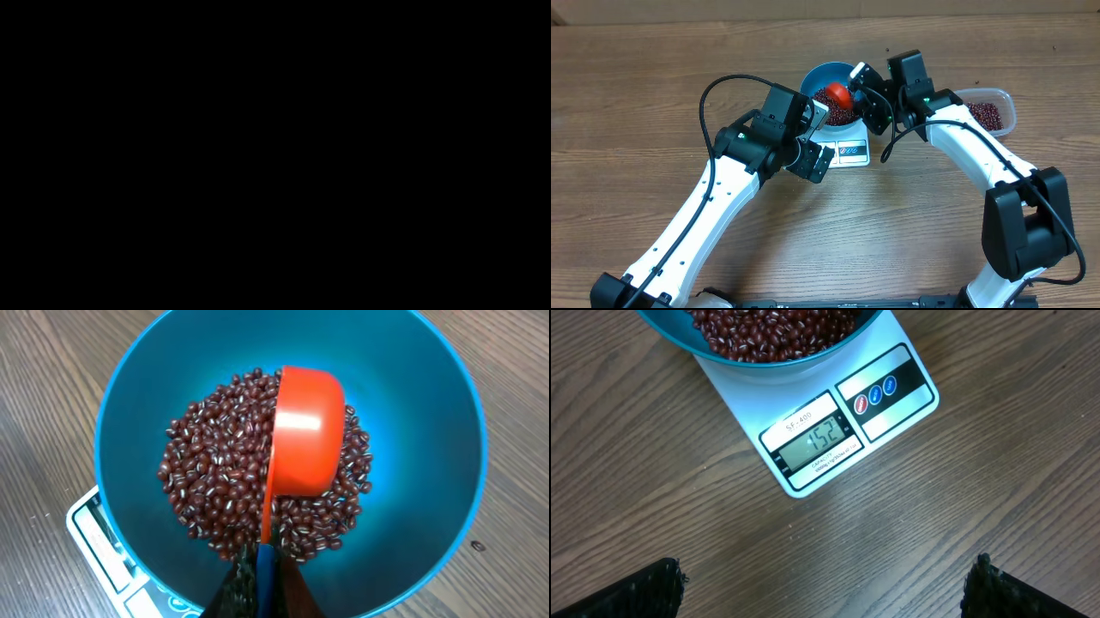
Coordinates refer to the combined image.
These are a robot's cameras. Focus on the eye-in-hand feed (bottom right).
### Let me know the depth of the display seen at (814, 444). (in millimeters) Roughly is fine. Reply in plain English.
The depth at the display seen at (814, 444) is 248 millimetres.

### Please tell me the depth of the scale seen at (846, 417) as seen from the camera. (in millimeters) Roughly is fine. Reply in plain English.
The photo places the scale seen at (846, 417) at a depth of 247 millimetres.

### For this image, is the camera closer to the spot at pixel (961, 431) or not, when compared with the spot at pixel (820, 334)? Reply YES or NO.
NO

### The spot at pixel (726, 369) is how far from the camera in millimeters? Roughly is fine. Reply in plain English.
The camera is separated from the spot at pixel (726, 369) by 235 millimetres.

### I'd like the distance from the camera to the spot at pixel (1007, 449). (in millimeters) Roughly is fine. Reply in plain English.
The camera sees the spot at pixel (1007, 449) at a depth of 273 millimetres.

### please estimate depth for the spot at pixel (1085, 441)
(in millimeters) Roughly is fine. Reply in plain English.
Relative to the camera, the spot at pixel (1085, 441) sits at a depth of 277 millimetres.

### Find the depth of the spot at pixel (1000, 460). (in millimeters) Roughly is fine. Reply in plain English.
From the viewpoint of this photo, the spot at pixel (1000, 460) is 273 millimetres away.

